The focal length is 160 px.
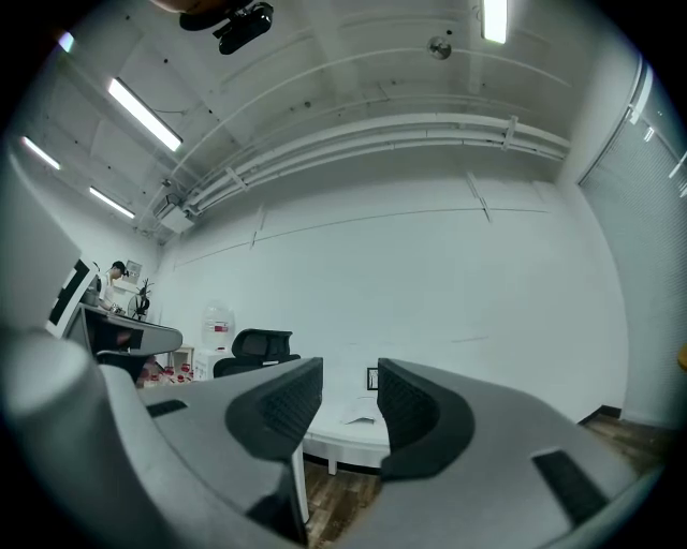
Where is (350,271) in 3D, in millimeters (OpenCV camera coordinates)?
(41, -47, 1368)

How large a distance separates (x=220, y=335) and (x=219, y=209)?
266.2 cm

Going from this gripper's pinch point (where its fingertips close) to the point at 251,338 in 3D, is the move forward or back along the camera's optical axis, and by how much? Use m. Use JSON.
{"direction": "forward", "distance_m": 0.630}

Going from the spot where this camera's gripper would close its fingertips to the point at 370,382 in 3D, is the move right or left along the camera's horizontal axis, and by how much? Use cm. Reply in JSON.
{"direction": "right", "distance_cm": 17.8}

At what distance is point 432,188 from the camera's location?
1.441m

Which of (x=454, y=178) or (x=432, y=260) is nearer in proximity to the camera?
(x=432, y=260)

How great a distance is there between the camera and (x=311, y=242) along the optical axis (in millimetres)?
1597

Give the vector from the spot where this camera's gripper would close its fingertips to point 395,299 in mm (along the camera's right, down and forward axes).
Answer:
(381, 115, 1076)

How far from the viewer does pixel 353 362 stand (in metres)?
1.103

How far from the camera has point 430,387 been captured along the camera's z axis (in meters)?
0.061

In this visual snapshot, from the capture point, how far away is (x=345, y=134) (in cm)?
125.0

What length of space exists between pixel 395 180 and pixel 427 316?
4.778ft

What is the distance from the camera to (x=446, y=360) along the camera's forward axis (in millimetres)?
931

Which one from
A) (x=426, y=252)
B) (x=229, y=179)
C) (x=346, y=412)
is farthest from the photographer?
(x=229, y=179)

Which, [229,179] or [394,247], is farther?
[229,179]

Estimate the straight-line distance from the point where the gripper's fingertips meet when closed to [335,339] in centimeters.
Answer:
117.9

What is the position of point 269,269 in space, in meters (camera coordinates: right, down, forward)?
(-0.807, -0.082, 1.636)

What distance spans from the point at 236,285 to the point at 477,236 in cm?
253.2

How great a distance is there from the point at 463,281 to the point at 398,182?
121.7cm

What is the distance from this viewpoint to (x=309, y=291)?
1.412 m

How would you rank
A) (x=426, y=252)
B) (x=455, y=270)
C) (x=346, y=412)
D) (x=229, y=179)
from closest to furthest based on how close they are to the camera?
(x=346, y=412)
(x=455, y=270)
(x=426, y=252)
(x=229, y=179)

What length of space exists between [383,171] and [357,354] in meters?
1.960

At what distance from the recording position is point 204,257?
2.184 meters

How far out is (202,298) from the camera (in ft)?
6.114

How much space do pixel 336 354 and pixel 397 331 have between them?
0.485 m

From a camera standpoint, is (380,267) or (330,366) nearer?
(330,366)

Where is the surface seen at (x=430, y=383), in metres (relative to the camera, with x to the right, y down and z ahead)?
(0.041, 0.051, 0.065)
